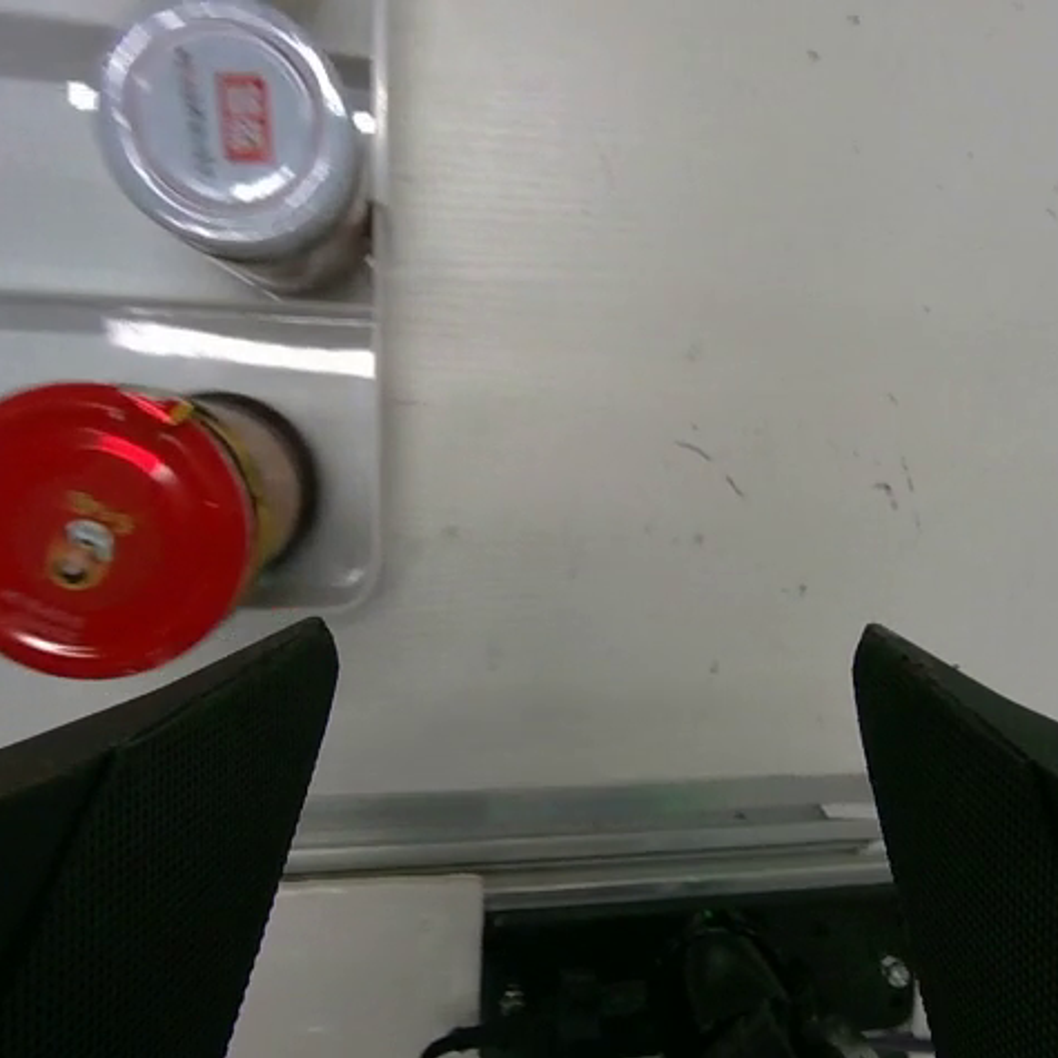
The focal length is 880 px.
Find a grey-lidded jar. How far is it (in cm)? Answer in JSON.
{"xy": [230, 134], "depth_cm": 21.5}
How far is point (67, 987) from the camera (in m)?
0.082
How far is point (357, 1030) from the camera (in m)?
0.356
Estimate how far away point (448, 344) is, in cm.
32.9
